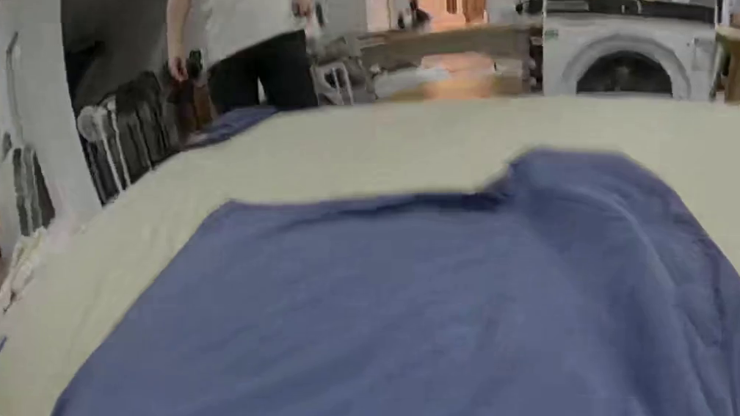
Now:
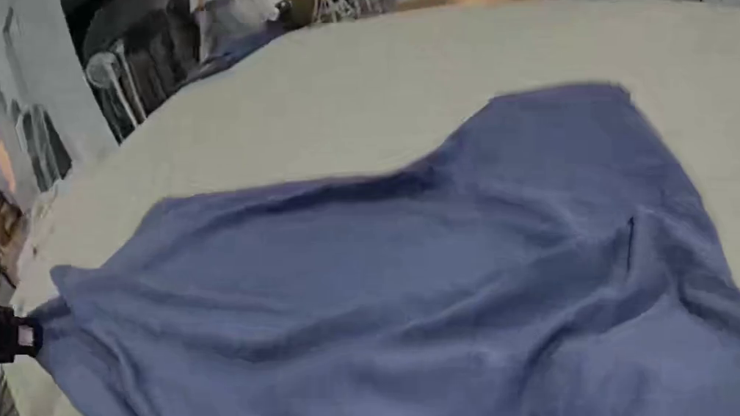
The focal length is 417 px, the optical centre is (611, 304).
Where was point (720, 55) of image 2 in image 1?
[699, 144]
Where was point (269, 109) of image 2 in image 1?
[274, 183]
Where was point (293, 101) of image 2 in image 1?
[298, 177]
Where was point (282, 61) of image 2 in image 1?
[281, 139]
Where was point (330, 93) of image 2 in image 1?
[336, 173]
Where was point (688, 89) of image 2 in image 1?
[676, 176]
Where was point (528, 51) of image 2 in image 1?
[525, 143]
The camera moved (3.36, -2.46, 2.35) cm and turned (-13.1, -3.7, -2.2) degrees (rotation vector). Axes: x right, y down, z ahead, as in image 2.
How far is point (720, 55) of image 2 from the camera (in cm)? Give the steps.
Match in image 1: (699, 144)
Lens distortion: too large to triangulate
Depth by eye ≈ 52.4 cm
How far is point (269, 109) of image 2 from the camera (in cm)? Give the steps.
Match in image 1: (274, 183)
Lens distortion: too large to triangulate
Depth by eye ≈ 45.2 cm
